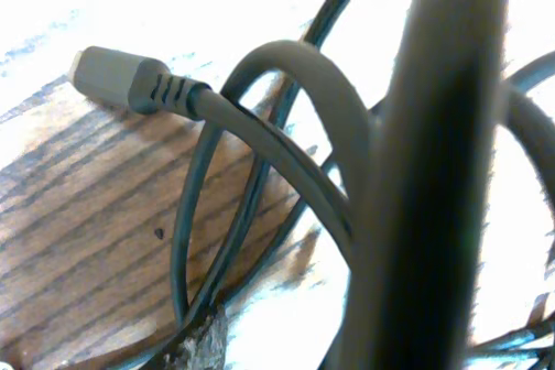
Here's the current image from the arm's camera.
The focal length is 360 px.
- gripper-frame in-plane end effector move to the small connector near (122,78): 3.9 centimetres to the left, 6.1 centimetres up
- the small connector near (122,78) depth from viewpoint: 8.1 centimetres
